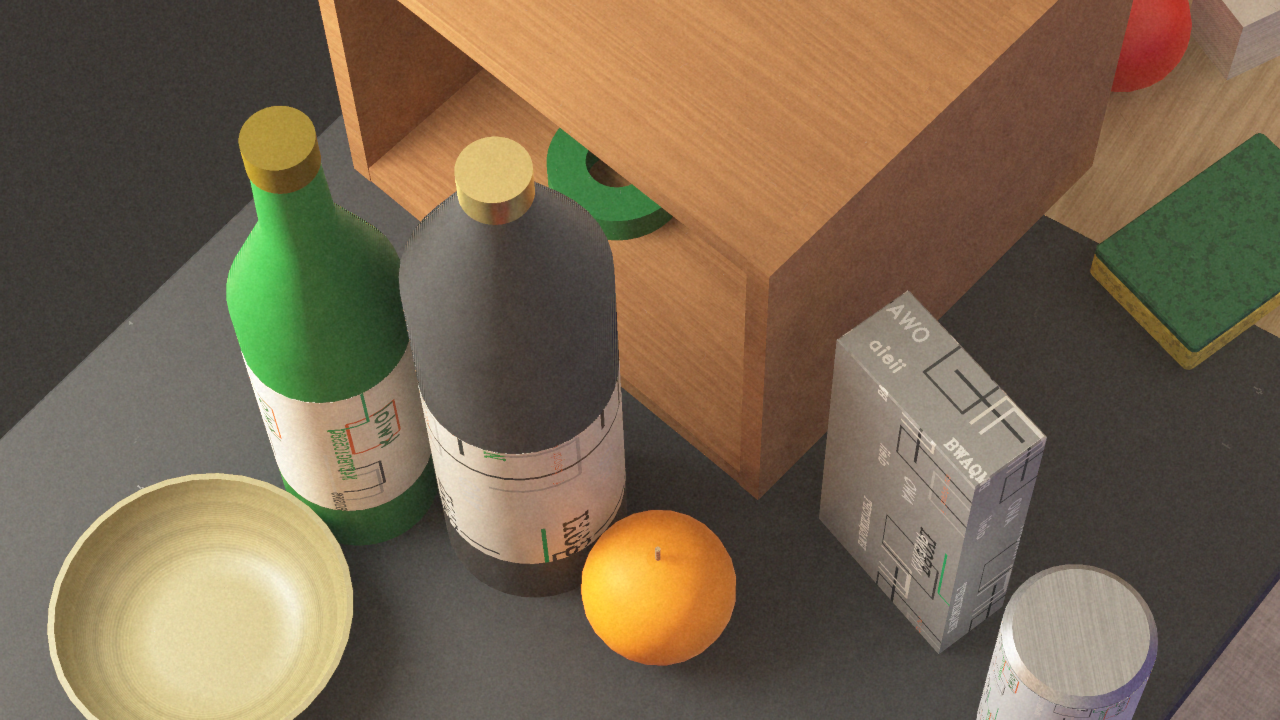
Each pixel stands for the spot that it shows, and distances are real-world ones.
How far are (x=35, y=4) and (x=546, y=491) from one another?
0.509m

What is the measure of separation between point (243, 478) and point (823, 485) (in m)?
0.275

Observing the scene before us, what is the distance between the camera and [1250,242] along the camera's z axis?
4.292ft

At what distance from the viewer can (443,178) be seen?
4.428ft

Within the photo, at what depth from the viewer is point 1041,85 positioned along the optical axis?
1.206 metres

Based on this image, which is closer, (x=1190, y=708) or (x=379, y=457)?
(x=379, y=457)

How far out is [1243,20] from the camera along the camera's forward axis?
1344 mm

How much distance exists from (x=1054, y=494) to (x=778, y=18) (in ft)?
0.939

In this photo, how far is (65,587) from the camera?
122.6cm

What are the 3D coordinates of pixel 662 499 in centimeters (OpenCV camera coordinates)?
(1.1, 6.8, 127.5)

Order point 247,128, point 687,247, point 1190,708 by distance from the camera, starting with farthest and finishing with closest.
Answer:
point 1190,708, point 687,247, point 247,128

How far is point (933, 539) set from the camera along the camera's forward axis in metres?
1.150

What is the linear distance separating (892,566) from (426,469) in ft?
0.738

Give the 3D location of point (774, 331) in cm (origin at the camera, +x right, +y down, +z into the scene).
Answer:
(5.8, -1.2, 113.2)

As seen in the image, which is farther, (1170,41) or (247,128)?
(1170,41)

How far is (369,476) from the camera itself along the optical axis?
120.3 cm

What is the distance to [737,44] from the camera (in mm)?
1139
